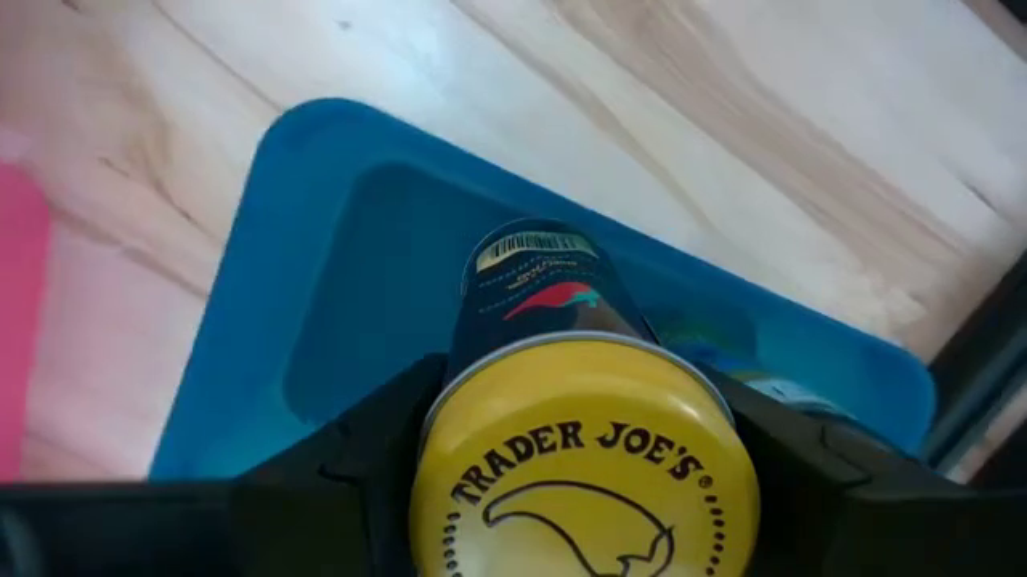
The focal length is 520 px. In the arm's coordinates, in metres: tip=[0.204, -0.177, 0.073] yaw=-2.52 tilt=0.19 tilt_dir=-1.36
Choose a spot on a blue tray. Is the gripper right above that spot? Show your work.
Blue tray: at (305, 241)
Going straight down, the gripper lands at: (565, 380)
Offset right in the picture ≈ -0.078 m
Offset up in the picture ≈ 0.022 m
Picture right, in the arm's axes = (cos(yaw), sin(yaw)) = (cos(-2.52), sin(-2.52)) = (-0.813, -0.582)
Picture up, in the arm's axes = (-sin(yaw), cos(yaw)) = (0.582, -0.813)
Move = offset right × picture right + offset up × picture up = -0.078 × (-0.813, -0.582) + 0.022 × (0.582, -0.813) = (0.076, 0.028) m
Goal = tip + move = (0.204, -0.177) + (0.076, 0.028) = (0.280, -0.149) m
Length of the move = √(0.076² + 0.028²) = 0.081 m
Lined up (within 0.02 m)? 0.081 ≥ 0.02, so no
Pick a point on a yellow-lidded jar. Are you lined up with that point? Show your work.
Yellow-lidded jar: at (581, 457)
Going straight down, the gripper lands at: (565, 380)
Offset right in the picture ≈ -0.005 m (measured in the arm's xy plane; from this camera angle, the point appears right of the landing spot)
Offset up in the picture ≈ 0.006 m (measured in the arm's xy plane; from this camera angle, the point appears below the landing spot)
Picture right, in the arm's axes = (cos(yaw), sin(yaw)) = (cos(-2.52), sin(-2.52)) = (-0.813, -0.582)
Picture up, in the arm's axes = (-sin(yaw), cos(yaw)) = (0.582, -0.813)
Move = offset right × picture right + offset up × picture up = -0.005 × (-0.813, -0.582) + 0.006 × (0.582, -0.813) = (0.008, -0.002) m
Goal = tip + move = (0.204, -0.177) + (0.008, -0.002) = (0.212, -0.179) m
Length of the move = √(0.008² + (-0.002)²) = 0.008 m
Lined up (within 0.02 m)? 0.008 < 0.02, so yes
